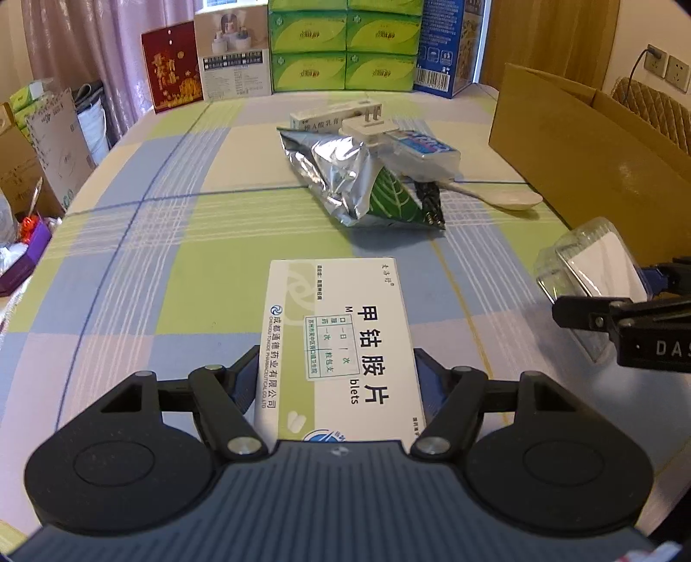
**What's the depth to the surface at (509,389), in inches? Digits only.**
3.4

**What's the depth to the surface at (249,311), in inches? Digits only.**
8.3

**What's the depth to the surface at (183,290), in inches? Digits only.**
8.7

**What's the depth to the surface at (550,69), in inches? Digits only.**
24.0

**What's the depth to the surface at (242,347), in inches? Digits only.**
7.6

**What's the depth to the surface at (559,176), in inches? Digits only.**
11.0

